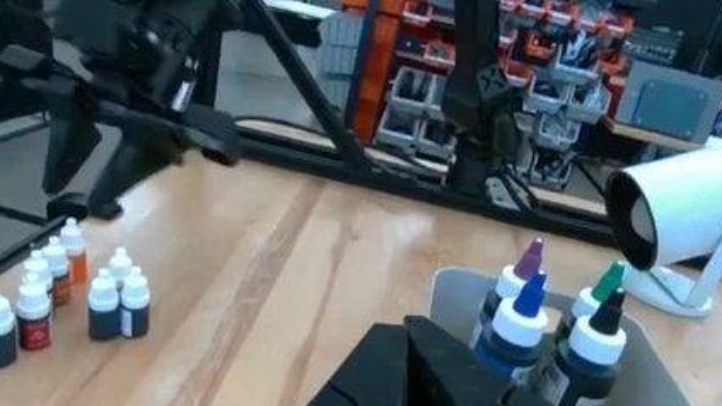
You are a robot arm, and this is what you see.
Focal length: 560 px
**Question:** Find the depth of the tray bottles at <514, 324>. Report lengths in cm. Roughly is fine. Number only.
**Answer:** 30

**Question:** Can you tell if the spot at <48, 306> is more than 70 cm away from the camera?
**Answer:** No.

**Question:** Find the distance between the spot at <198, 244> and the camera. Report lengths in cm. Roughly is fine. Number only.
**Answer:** 49

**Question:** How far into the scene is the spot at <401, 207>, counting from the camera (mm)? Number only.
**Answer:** 682

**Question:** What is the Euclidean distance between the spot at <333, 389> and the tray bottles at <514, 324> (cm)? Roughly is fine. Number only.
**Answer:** 25

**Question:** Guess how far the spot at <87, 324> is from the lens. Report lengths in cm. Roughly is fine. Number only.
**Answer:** 36

